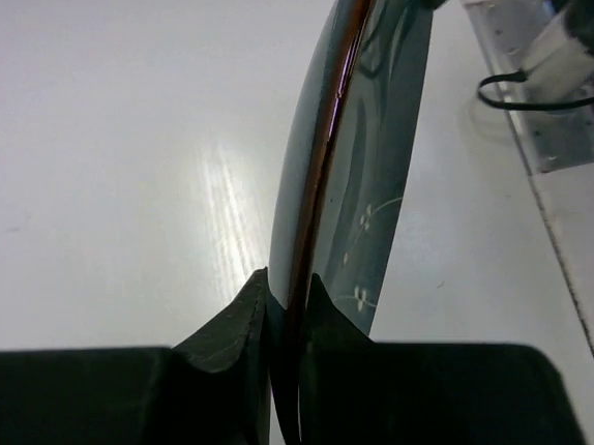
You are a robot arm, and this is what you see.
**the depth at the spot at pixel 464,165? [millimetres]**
roughly 400 millimetres

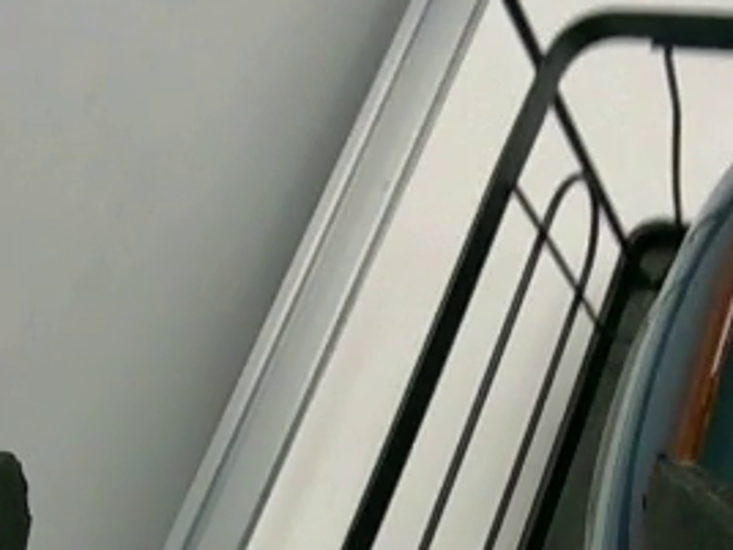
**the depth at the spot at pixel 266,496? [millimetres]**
roughly 529 millimetres

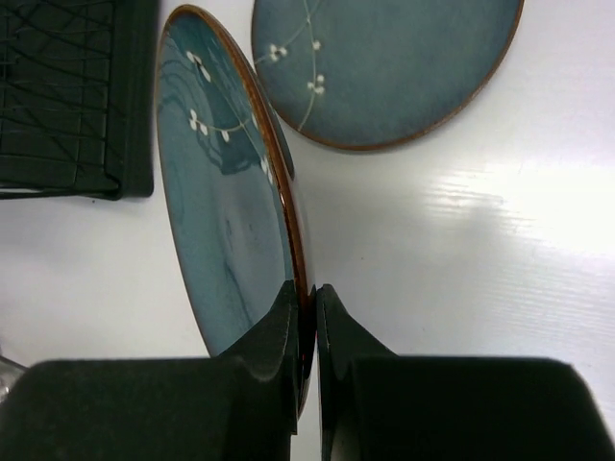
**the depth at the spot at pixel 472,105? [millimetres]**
roughly 282 millimetres

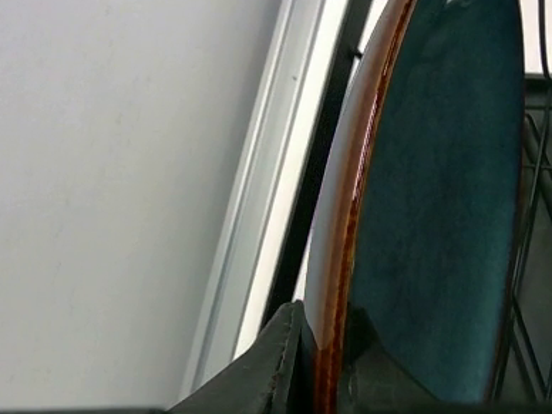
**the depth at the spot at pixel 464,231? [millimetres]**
roughly 209 millimetres

